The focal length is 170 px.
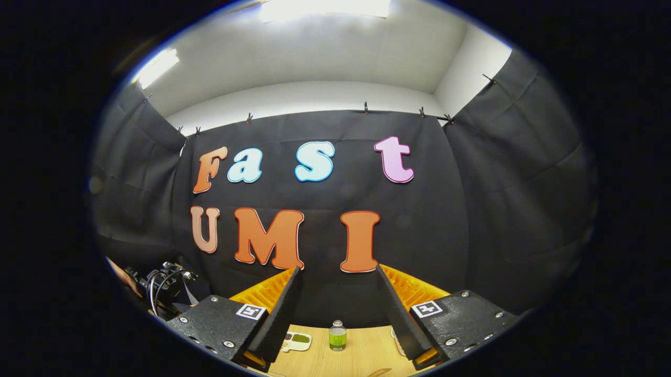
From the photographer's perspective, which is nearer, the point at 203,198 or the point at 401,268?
the point at 401,268

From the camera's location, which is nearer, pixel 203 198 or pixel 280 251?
pixel 280 251

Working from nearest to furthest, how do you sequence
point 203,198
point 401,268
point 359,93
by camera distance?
point 401,268
point 203,198
point 359,93

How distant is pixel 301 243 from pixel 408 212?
0.49m

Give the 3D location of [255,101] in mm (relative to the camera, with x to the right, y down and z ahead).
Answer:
(-1106, -1407, 1766)

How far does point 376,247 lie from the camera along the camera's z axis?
0.65 m

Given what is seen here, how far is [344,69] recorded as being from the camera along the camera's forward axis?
5.921 feet

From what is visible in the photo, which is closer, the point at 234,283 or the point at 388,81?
the point at 234,283

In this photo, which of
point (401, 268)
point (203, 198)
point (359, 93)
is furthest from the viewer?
point (359, 93)

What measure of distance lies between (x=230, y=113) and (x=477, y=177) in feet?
8.71

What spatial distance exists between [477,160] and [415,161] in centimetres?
37.0

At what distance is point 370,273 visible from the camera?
0.61m

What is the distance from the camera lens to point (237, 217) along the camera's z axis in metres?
0.72

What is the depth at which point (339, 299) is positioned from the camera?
578 millimetres

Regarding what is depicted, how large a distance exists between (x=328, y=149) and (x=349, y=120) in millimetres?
286

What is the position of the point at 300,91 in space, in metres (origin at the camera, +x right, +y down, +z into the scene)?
(-0.489, -1.552, 1.847)

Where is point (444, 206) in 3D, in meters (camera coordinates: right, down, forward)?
(0.527, 0.077, 0.699)

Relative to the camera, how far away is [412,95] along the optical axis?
77.83 inches

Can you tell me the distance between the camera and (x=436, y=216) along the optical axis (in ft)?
2.25

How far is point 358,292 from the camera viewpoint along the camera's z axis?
1.922 feet

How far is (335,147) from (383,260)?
0.65m

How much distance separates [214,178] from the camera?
0.81 m

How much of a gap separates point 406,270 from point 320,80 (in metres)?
2.73
